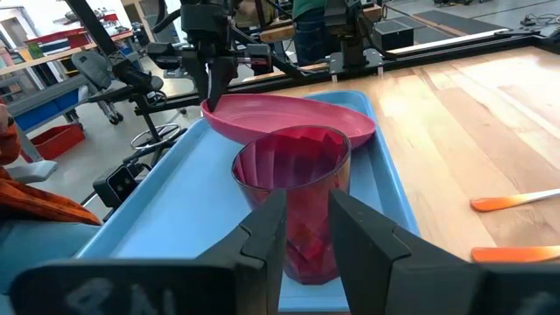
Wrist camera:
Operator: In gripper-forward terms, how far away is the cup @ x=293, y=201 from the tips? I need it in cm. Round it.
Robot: 6 centimetres
